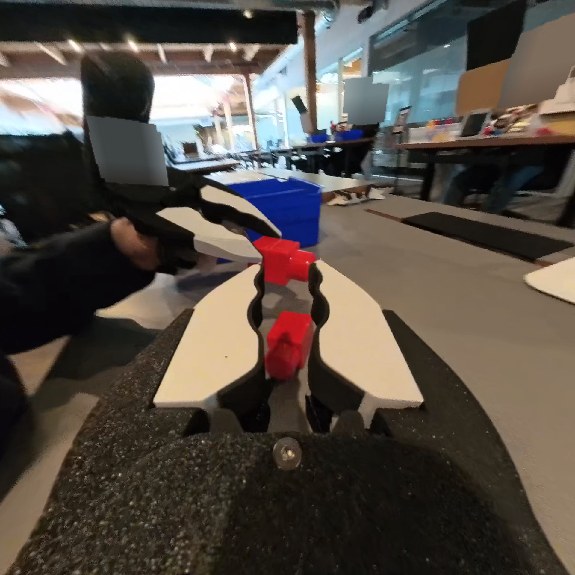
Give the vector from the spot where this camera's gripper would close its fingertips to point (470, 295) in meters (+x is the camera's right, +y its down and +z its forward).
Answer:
(0.212, 0.020, 0.136)

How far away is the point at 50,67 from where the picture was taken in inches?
168.63

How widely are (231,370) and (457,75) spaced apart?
5.271 meters

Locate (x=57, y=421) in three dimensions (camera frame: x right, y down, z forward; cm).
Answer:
(-18.1, 10.5, 19.0)

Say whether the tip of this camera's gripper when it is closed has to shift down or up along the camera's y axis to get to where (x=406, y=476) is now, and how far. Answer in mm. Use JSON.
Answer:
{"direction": "down", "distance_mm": 47}

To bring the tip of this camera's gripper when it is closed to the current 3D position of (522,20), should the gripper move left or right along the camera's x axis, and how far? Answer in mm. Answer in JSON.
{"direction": "right", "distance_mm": 1176}

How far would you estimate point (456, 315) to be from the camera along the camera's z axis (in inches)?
9.91

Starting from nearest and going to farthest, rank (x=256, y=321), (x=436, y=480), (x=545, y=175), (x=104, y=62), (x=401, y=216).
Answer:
(x=436, y=480)
(x=256, y=321)
(x=104, y=62)
(x=401, y=216)
(x=545, y=175)

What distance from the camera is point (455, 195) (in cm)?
182.1

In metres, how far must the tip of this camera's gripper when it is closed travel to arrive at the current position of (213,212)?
0.130

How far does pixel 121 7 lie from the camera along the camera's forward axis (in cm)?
342.7

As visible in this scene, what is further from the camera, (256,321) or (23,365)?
(23,365)

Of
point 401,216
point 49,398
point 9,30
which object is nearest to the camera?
point 49,398

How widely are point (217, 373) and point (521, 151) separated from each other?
1.926 meters

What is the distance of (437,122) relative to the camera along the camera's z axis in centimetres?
183.2

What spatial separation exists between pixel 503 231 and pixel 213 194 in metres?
0.492

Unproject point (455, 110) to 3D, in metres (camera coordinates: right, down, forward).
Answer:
(1.138, -1.193, 1.630)

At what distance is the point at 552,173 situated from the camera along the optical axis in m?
1.666

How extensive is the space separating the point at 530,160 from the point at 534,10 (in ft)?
10.250

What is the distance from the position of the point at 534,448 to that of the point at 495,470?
15.2 cm

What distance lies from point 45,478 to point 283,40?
20.077 feet

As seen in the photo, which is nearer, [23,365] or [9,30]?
[23,365]

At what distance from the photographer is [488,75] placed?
141.2cm

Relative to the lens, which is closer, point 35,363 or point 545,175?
point 35,363

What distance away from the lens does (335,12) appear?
13.336ft

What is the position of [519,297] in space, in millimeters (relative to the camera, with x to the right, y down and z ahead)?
(254, 11, 264)

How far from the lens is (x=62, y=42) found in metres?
3.417
